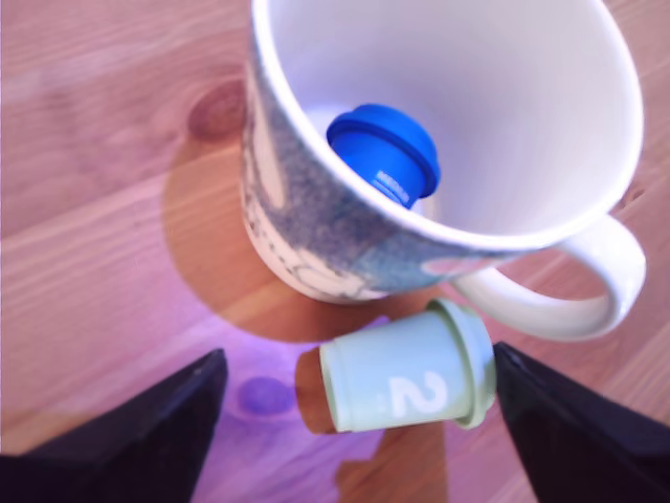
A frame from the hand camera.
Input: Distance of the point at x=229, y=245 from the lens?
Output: About 14.7 cm
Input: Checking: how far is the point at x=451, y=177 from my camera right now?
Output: About 15.5 cm
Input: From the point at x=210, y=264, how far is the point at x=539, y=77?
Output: About 10.4 cm
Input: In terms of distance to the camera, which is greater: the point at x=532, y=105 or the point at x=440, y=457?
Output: The point at x=440, y=457
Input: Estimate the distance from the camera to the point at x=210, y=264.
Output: About 14.3 cm
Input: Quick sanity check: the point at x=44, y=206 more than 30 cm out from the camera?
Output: No
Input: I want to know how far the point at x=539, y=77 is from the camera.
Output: About 11.9 cm
